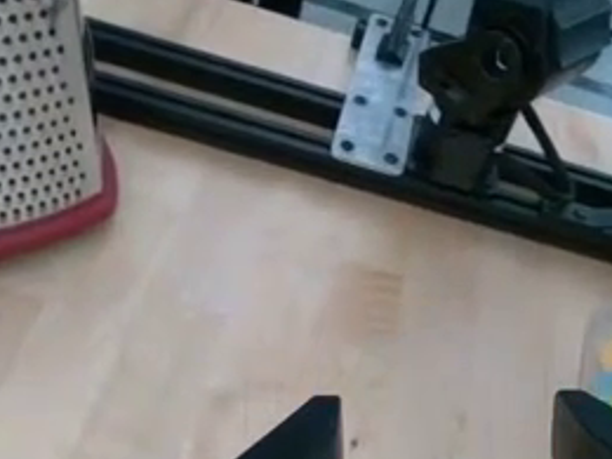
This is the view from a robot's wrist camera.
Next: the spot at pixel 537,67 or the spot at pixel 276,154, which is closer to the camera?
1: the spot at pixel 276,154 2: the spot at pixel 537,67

2

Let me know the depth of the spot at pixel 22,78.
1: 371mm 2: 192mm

1

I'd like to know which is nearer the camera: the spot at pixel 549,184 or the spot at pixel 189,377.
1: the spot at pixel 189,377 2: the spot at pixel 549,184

1

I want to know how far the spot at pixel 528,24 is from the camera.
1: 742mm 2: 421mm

2

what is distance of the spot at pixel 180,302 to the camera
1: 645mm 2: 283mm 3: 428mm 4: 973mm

3

